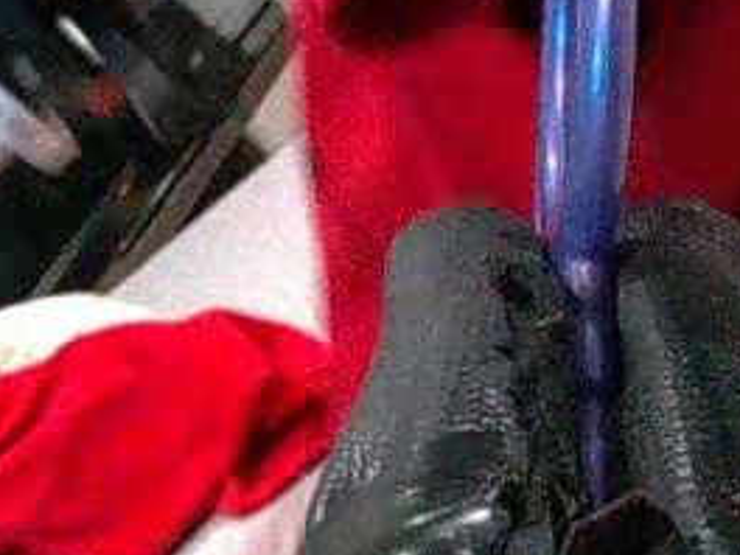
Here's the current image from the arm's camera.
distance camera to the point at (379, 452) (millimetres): 67
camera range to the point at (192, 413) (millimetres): 521
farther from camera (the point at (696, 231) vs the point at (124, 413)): point at (124, 413)
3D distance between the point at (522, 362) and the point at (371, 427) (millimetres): 10
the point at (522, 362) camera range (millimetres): 71
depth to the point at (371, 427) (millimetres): 69
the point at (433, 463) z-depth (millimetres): 64
